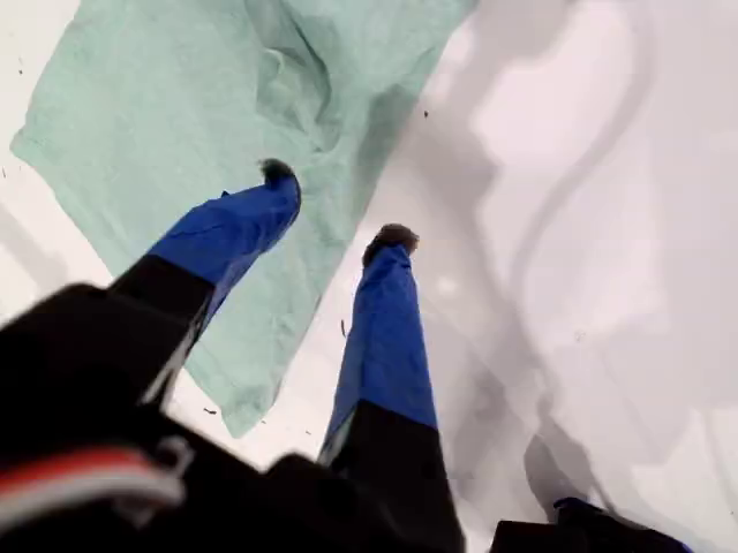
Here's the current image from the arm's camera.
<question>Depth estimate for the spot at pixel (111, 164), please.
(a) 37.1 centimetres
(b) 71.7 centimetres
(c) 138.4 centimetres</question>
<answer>(a)</answer>
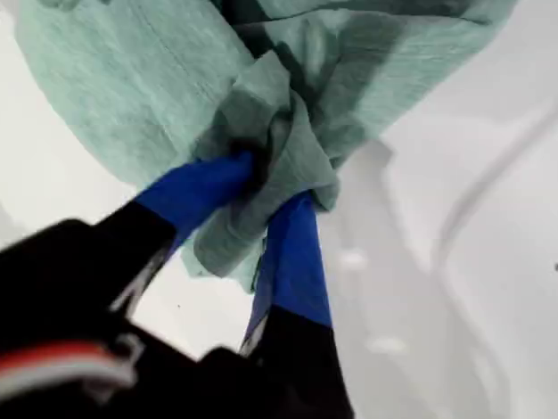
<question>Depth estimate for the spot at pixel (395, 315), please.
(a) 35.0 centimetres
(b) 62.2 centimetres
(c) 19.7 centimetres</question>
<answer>(c)</answer>
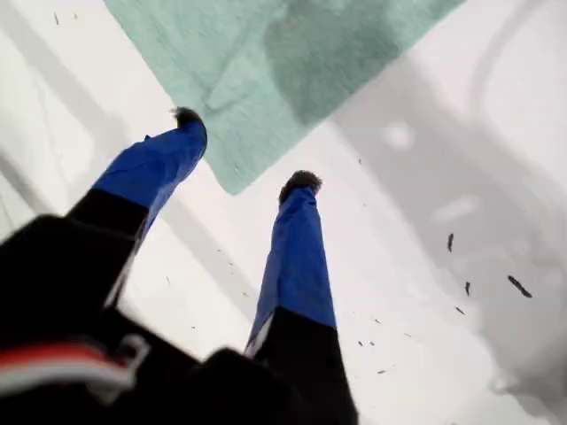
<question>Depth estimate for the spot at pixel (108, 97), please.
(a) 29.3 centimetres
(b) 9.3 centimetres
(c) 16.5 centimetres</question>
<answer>(a)</answer>
